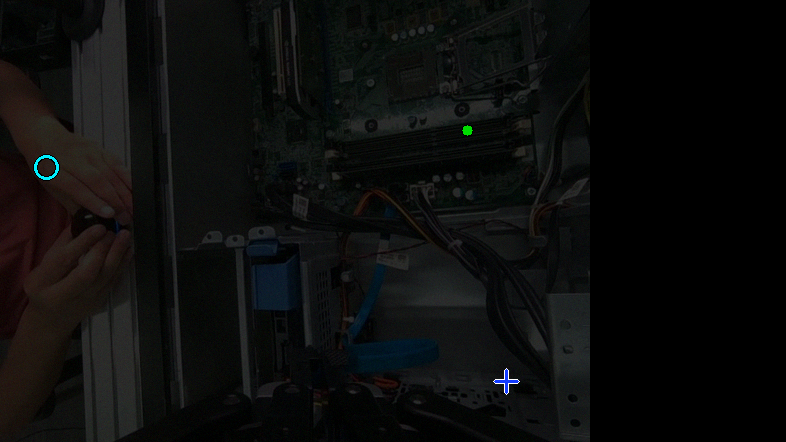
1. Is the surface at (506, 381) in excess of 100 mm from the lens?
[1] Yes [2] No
[1] Yes
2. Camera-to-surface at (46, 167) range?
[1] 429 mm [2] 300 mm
[1] 429 mm
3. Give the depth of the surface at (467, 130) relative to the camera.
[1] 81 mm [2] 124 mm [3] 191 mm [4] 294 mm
[4] 294 mm
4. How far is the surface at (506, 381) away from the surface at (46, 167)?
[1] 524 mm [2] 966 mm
[1] 524 mm
